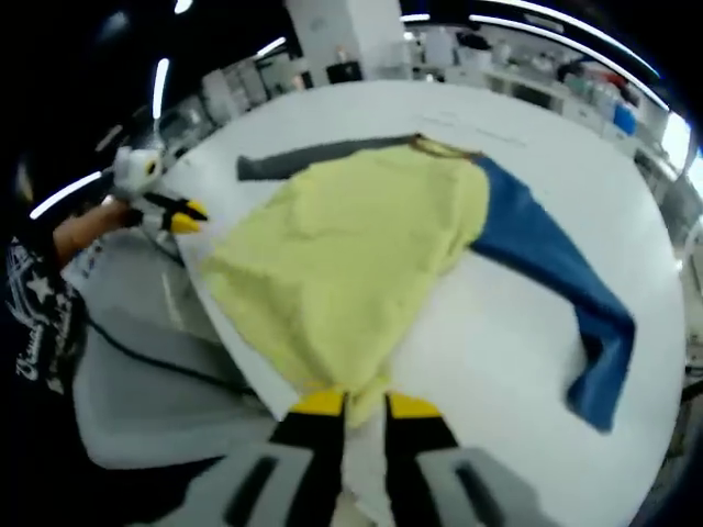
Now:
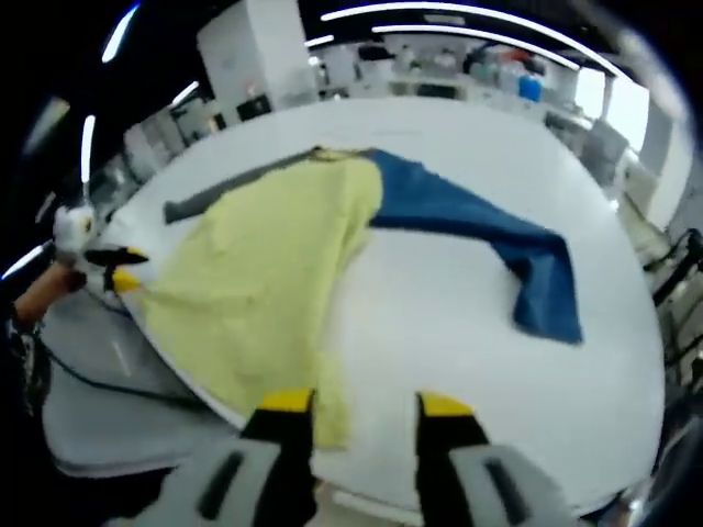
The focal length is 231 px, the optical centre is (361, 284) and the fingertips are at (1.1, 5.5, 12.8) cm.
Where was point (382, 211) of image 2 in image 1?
[483, 236]
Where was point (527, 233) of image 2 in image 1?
[611, 308]
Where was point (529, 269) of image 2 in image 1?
[600, 350]
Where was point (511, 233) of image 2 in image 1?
[596, 303]
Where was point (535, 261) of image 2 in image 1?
[606, 342]
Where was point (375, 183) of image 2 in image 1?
[482, 200]
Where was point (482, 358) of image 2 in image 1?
[528, 423]
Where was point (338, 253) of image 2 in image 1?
[433, 269]
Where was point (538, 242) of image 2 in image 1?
[614, 320]
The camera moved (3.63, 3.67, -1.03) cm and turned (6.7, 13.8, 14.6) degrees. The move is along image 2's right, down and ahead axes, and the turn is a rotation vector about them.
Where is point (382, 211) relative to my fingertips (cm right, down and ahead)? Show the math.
Same point in image 1: (483, 236)
Lens distortion: too large to triangulate
Estimated depth: about 25.3 cm
Right of the camera: about 2.5 cm
Down from the camera: about -8.3 cm
From the fingertips = (right, down, depth) - fingertips = (2.5, -8.3, 25.3) - (1.1, 5.5, 12.8) = (1.4, -13.8, 12.5) cm
Would closing now pinch that exact spot? no
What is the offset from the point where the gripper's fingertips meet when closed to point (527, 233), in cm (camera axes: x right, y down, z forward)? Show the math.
Same point in image 1: (611, 308)
Lens distortion: too large to triangulate
Estimated depth: about 19.8 cm
Right of the camera: about 18.1 cm
Down from the camera: about -5.5 cm
From the fingertips = (right, down, depth) - fingertips = (18.1, -5.5, 19.8) - (1.1, 5.5, 12.8) = (17.0, -11.0, 7.0) cm
Would closing now pinch that exact spot? no
